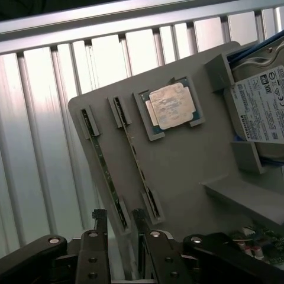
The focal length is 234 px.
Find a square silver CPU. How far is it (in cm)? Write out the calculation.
Position in the image: (173, 106)
Opposite edges: (148, 113), (192, 98)
Size in pixels = sqrt((192 - 148)^2 + (113 - 98)^2) = 46 px
Physical size ≈ 5.0 cm
Depth = focal length * physical size / size in pixels = 234 * 5.0 / 46 = 25.4 cm
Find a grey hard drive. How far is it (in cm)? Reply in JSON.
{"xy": [268, 106], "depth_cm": 19.5}
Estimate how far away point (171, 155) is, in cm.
26.6
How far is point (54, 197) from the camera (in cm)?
27.7
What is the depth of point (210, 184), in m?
0.262
